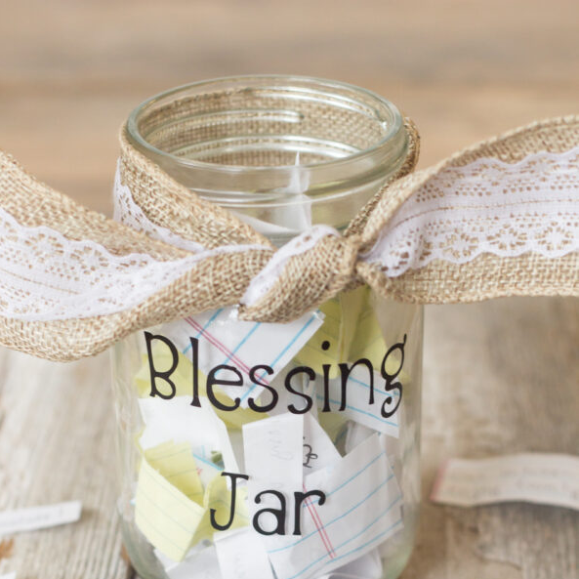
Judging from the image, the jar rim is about 8.3 cm long.
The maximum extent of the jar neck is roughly 8.5 cm.
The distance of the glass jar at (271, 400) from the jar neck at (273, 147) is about 9.5 cm.
